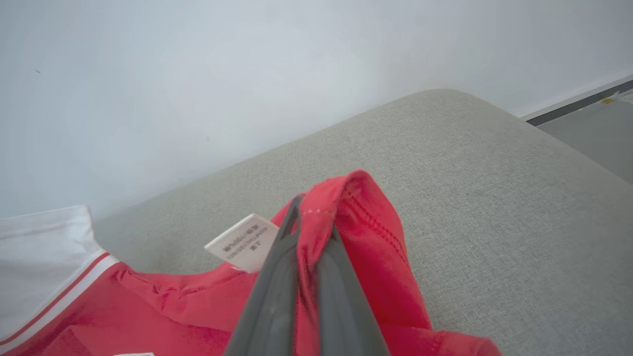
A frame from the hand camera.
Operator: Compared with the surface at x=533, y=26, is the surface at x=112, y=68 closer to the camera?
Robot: yes
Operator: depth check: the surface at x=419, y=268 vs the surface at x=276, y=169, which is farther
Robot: the surface at x=276, y=169
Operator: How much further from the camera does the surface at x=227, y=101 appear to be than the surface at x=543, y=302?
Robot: 33.2 cm
